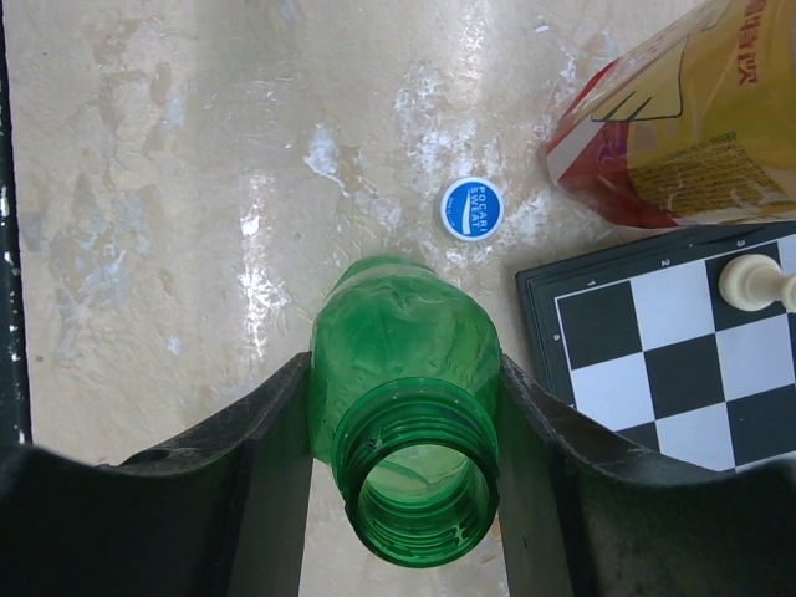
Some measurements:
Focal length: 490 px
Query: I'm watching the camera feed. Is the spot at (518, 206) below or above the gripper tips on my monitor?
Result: above
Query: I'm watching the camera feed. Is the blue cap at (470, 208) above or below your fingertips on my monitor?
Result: above
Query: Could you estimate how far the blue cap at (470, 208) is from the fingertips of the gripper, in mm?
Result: ~98 mm
